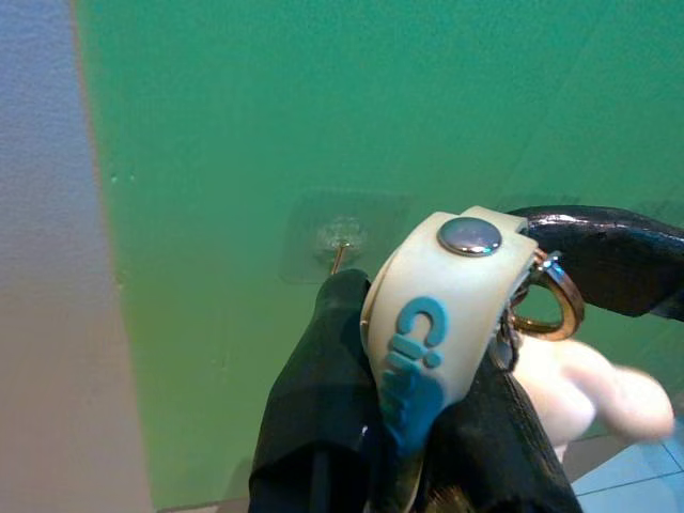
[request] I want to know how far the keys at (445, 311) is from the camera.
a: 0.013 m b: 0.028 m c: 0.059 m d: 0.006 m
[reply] c: 0.059 m
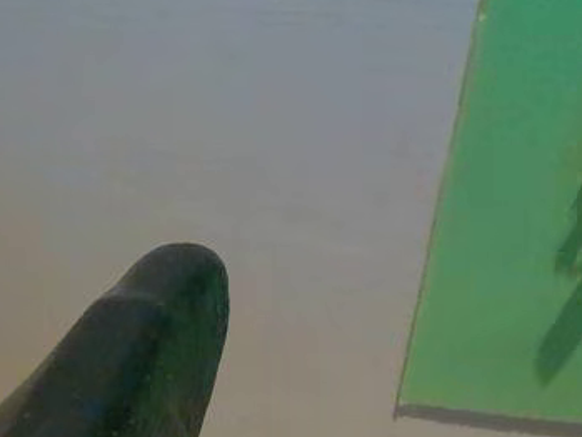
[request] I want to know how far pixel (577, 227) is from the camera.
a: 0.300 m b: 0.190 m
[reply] a: 0.300 m
